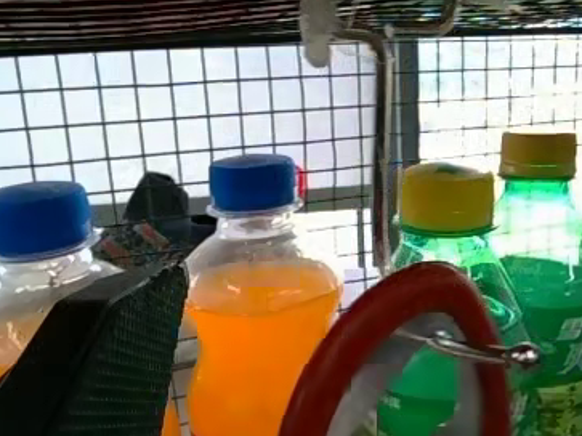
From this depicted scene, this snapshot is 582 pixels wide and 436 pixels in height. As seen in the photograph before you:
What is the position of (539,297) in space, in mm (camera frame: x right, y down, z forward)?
(95, 30, 234)

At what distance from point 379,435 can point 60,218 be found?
123mm

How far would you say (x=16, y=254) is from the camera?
0.619ft

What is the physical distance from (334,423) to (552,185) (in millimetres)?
182

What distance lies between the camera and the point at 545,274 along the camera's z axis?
0.237 metres

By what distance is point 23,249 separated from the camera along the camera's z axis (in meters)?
0.188

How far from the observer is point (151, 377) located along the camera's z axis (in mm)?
86

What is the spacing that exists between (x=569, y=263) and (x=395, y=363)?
0.551 feet

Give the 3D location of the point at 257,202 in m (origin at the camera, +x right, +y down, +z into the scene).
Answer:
(-0.011, -0.005, 0.216)

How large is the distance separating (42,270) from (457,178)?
12.8 cm

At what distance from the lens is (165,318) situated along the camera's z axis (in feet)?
0.310

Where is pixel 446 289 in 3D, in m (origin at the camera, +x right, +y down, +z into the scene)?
(0.025, 0.012, 0.101)

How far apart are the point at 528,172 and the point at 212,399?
0.478ft

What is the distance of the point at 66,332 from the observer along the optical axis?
7.4 centimetres

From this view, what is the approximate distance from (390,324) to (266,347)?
11.4 centimetres

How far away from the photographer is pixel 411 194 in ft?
0.664

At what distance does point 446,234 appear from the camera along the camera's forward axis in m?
0.197

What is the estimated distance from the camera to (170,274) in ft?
0.326
